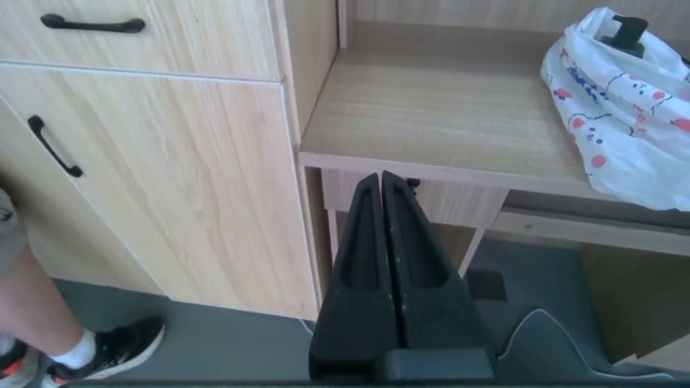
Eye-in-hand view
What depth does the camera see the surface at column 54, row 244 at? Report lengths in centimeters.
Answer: 74.6 centimeters.
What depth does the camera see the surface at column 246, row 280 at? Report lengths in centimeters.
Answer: 74.3 centimeters.
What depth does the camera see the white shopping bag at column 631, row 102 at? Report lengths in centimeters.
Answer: 42.6 centimeters.
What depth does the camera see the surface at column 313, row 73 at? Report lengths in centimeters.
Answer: 50.3 centimeters.
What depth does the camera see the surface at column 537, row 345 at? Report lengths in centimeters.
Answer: 89.1 centimeters.
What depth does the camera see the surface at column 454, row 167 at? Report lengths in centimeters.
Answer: 46.0 centimeters.
